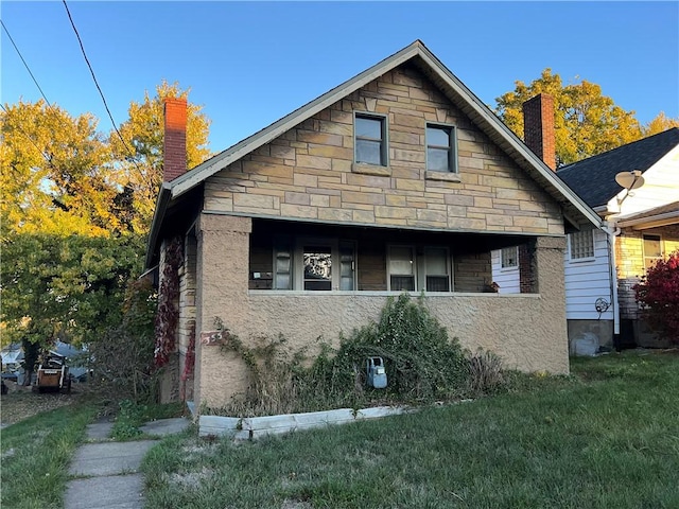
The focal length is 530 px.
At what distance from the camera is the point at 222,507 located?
14.1ft

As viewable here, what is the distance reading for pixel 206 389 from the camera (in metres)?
7.72

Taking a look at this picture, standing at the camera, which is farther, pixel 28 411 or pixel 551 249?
pixel 28 411

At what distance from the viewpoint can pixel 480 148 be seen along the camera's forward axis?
33.4 ft

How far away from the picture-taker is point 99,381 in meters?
12.0

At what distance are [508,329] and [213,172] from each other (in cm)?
613

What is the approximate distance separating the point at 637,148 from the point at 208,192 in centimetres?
1568

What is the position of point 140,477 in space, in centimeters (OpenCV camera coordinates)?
(-208, 233, 550)

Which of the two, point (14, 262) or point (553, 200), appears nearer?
point (553, 200)

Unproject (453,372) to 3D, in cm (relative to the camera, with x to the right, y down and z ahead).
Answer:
(193, 200, 894)

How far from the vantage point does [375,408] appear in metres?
7.78

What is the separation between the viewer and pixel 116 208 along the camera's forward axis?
27391 mm

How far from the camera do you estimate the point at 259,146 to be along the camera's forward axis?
8.29 meters

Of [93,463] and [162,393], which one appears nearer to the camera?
[93,463]

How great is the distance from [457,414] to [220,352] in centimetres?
354

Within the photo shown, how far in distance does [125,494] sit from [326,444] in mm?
2150

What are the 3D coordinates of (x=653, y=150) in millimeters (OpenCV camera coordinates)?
(9861, -3287, 16594)

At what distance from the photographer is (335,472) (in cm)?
505

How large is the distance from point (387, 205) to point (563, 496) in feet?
19.3

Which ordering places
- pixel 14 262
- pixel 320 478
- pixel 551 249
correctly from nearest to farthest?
pixel 320 478, pixel 551 249, pixel 14 262

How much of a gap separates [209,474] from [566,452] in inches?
140

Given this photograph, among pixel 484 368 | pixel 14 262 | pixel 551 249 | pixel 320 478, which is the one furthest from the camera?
pixel 14 262

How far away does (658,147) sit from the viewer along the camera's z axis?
16.5 m
